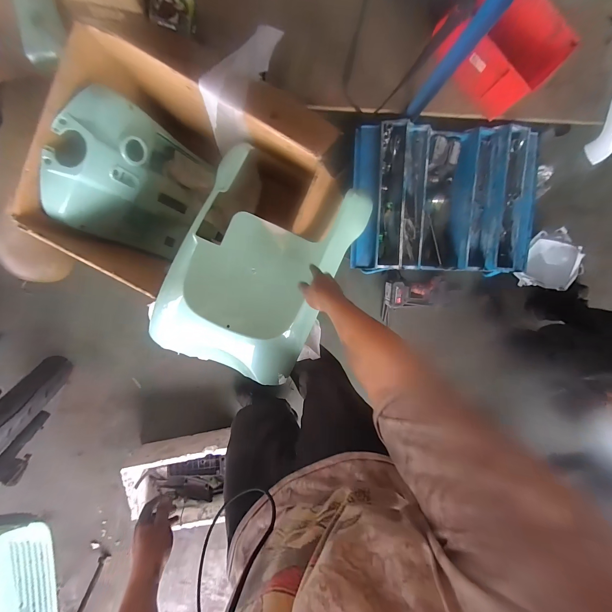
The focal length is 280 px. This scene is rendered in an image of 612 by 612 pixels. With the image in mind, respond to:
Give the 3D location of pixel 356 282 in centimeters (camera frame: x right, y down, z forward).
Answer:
(20.9, -9.6, 114.5)

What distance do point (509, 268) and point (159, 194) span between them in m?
1.254

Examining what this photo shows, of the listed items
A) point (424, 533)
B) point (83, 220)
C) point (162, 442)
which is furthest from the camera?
point (162, 442)

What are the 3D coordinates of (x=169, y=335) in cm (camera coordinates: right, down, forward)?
(-37.6, 8.2, 76.8)

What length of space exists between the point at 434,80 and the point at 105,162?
2.996 ft

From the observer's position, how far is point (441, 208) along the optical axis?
1.136 metres

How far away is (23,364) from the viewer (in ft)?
4.018

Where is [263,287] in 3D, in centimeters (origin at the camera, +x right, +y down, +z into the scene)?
(-11.0, -4.8, 72.6)

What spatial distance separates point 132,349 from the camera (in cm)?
120.3

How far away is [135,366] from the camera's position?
1224 millimetres

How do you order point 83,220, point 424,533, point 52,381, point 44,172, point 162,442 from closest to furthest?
point 424,533, point 44,172, point 83,220, point 52,381, point 162,442

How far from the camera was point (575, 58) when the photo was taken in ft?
3.214

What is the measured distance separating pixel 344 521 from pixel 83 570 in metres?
1.752

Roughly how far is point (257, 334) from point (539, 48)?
3.921ft

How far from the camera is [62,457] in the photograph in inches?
49.53

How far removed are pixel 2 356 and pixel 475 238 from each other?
200.7 centimetres

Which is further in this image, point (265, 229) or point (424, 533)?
point (265, 229)

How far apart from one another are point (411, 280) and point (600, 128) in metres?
0.825

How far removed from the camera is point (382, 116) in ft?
3.234

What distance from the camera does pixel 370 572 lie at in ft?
0.652

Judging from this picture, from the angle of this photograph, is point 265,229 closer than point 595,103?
Yes

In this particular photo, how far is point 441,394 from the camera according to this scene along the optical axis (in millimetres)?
1590

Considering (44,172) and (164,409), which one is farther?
(164,409)
